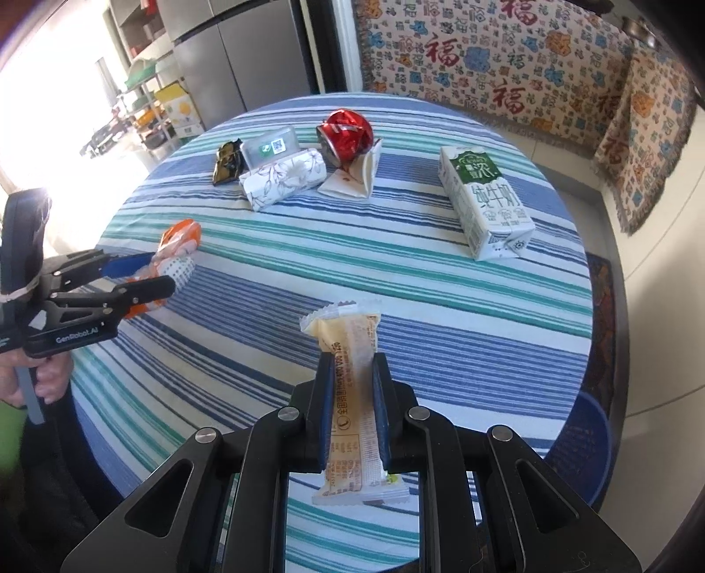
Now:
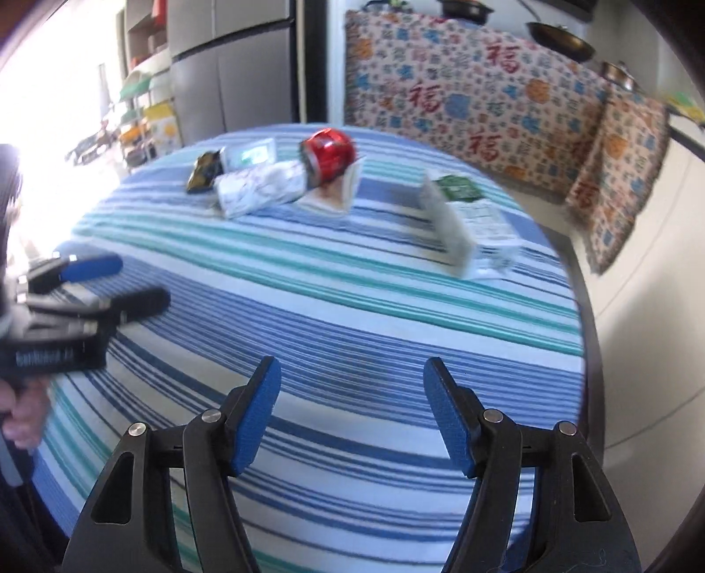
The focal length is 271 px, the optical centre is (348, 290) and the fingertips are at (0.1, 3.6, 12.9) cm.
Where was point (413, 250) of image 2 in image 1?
[432, 231]
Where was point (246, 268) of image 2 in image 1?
[279, 260]
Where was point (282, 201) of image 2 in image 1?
[306, 188]
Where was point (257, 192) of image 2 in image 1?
[281, 185]
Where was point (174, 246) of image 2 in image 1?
[209, 243]
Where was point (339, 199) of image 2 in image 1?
[361, 181]
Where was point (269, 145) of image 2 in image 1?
[287, 135]
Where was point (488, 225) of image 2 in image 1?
[502, 209]
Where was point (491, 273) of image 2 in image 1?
[506, 253]
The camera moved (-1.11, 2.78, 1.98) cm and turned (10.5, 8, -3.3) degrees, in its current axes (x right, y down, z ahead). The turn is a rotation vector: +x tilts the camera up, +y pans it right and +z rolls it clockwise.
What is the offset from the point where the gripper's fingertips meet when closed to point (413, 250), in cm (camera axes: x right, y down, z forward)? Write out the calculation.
In image 1: (432, 231)
Lens distortion: small
Without the rotation = (432, 231) rotated by (-10.5, -8, 3.3) degrees = (392, 286)
Disparity in y = 286 - 250 = 36 px
Pixels from centre = 286 - 290 = -4 px
Depth = (focal length · move down - pixels from centre · move ahead) / disparity = (271 · 2.78 - (-4) · 1.98) / 36 = (753.38 - (-7.92)) / 36 = 761.3 / 36 = 21.1 cm
Right of the camera ≈ 5.2 cm
Down from the camera ≈ -3.2 cm
From the fingertips = (right, down, depth) - fingertips = (5.2, -3.2, 21.1) - (0.1, 3.6, 12.9) = (5.1, -6.8, 8.2) cm
Between the fingers? no
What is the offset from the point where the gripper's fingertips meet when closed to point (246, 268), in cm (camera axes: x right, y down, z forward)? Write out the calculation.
In image 1: (279, 260)
Lens distortion: small
Without the rotation = (279, 260) rotated by (-10.5, -8, 3.3) degrees = (238, 304)
Disparity in y = 304 - 268 = 36 px
Pixels from centre = 304 - 290 = 14 px
Depth = (focal length · move down - pixels from centre · move ahead) / disparity = (271 · 2.78 - 14 · 1.98) / 36 = (753.38 - 27.72) / 36 = 725.66 / 36 = 20.2 cm
Right of the camera ≈ -8.0 cm
Down from the camera ≈ -1.7 cm
From the fingertips = (right, down, depth) - fingertips = (-8.0, -1.7, 20.2) - (0.1, 3.6, 12.9) = (-8.1, -5.3, 7.3) cm
Between the fingers? no
